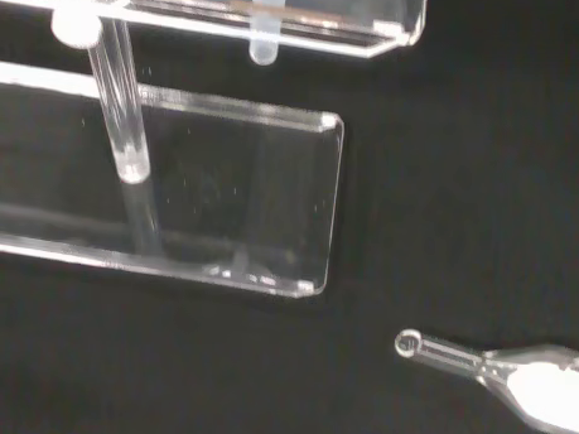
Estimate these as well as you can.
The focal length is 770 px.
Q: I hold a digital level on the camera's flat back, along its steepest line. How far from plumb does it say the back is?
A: 66 deg
